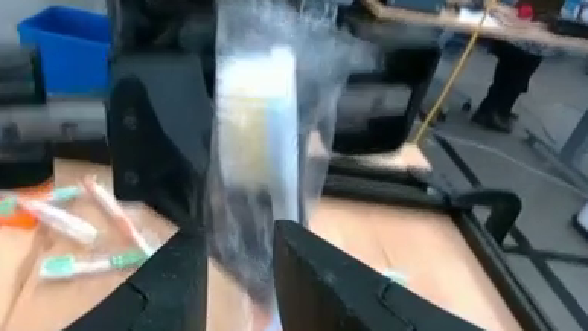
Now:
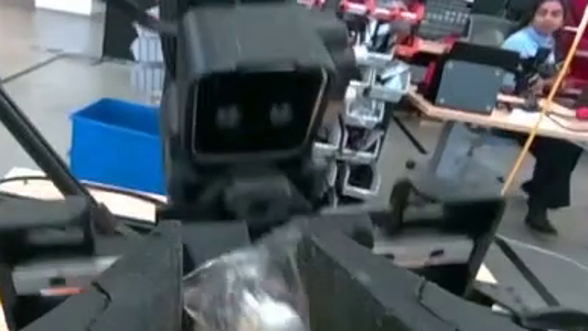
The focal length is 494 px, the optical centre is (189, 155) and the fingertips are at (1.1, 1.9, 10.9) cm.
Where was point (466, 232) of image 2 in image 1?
[406, 81]
